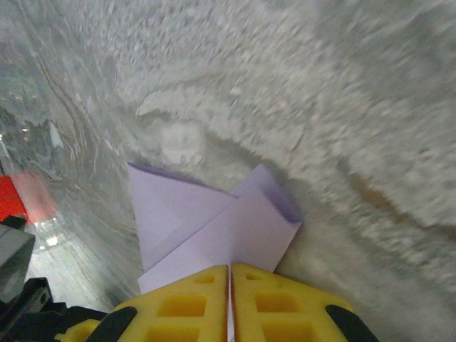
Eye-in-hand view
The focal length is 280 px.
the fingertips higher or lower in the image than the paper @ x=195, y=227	lower
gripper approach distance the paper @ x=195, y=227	0.7 centimetres
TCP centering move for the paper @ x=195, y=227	left by 1.2 centimetres / up by 1.5 centimetres
